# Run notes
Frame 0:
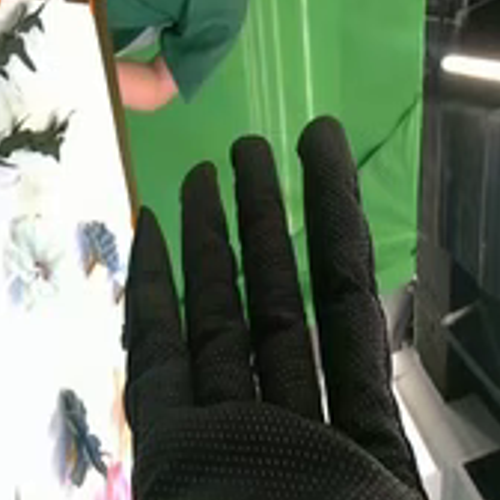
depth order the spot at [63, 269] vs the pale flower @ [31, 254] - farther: The spot at [63, 269]
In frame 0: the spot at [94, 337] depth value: 29 centimeters
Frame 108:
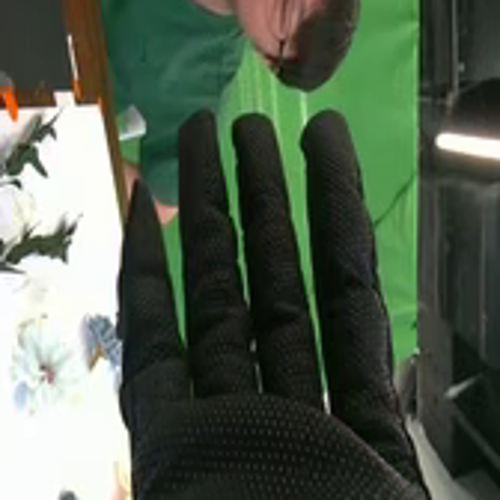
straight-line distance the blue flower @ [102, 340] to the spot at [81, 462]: 6 centimeters
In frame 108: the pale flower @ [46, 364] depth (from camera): 23 centimeters
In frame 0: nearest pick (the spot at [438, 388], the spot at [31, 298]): The spot at [31, 298]
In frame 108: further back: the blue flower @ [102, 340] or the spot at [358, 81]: The spot at [358, 81]
